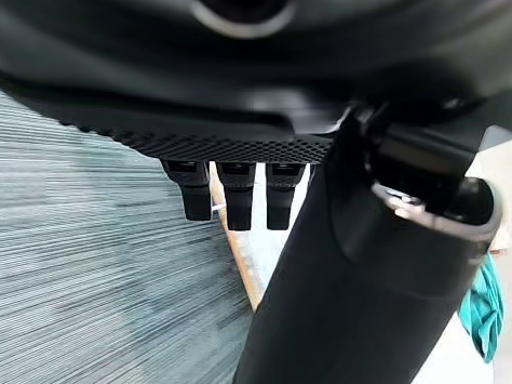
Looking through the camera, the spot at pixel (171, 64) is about 55 millimeters away.
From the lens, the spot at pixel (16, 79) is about 59 millimeters away.
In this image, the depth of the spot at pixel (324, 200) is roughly 68 millimeters.
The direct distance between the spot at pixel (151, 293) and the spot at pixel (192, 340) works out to 170 millimeters.
